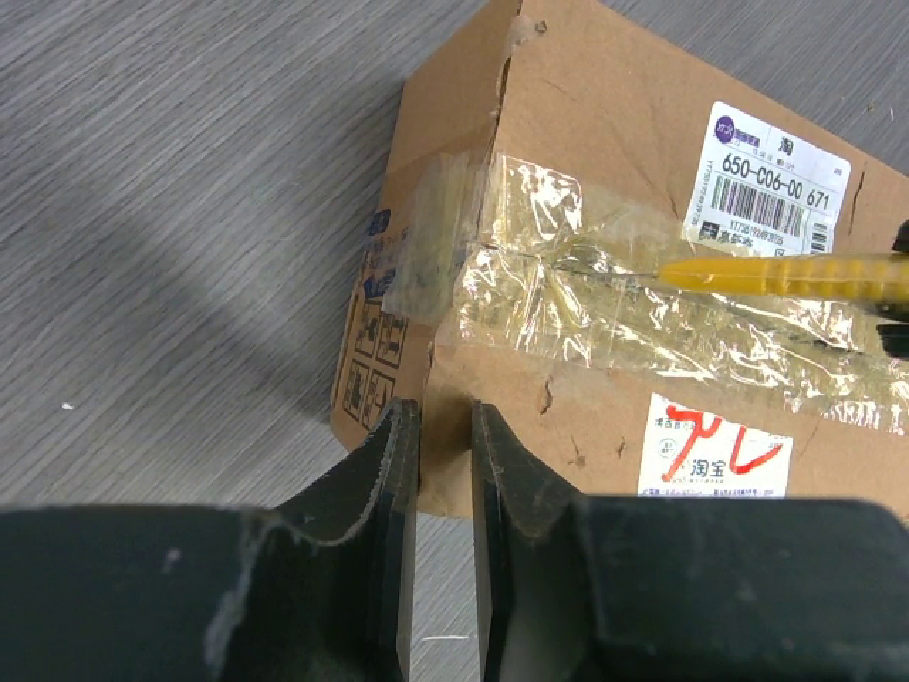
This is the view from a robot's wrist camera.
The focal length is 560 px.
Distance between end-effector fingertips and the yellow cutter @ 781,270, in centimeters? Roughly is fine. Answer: 9 cm
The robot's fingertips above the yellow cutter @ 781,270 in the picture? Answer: no
